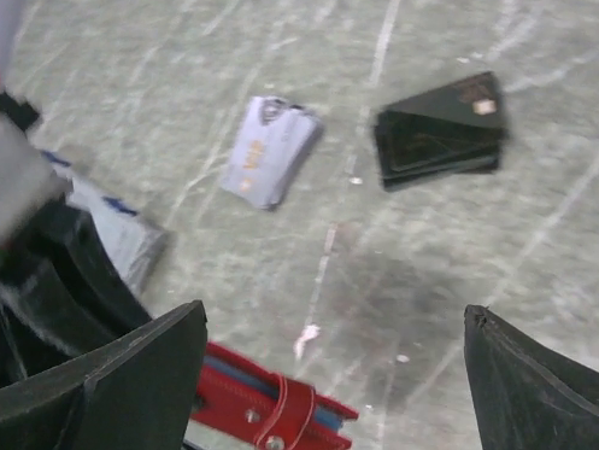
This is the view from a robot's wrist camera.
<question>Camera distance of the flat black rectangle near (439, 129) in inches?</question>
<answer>15.0</answer>
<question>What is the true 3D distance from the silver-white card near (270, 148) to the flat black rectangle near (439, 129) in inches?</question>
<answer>5.8</answer>
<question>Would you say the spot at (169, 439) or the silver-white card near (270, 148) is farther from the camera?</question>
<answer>silver-white card near (270, 148)</answer>
